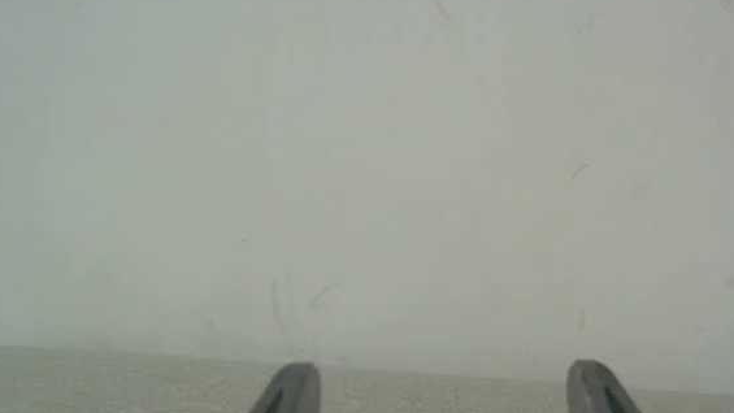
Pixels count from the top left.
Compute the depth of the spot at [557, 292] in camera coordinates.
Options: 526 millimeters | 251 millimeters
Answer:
526 millimeters
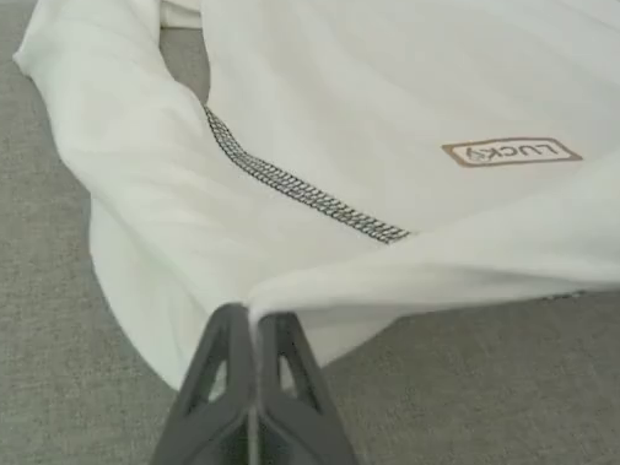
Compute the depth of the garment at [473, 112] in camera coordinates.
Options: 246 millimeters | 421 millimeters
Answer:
246 millimeters
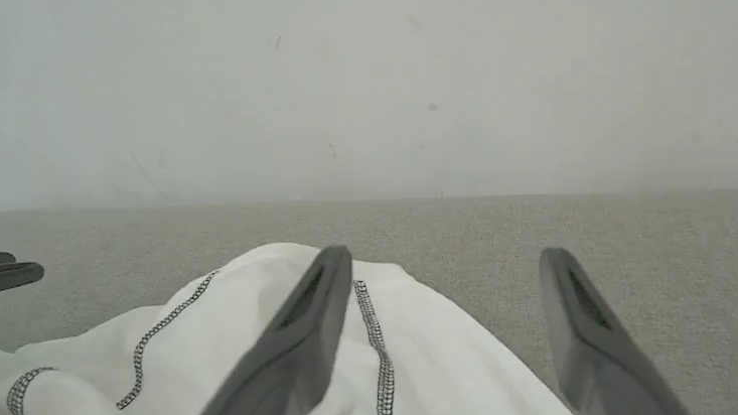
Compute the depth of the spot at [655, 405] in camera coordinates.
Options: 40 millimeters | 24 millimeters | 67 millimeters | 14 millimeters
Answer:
67 millimeters
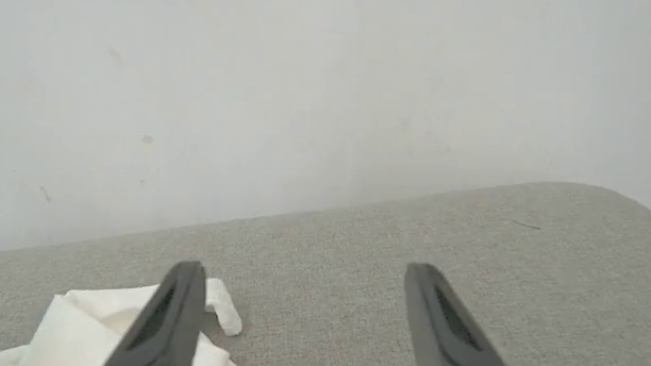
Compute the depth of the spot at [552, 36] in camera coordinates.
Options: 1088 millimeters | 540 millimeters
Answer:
540 millimeters
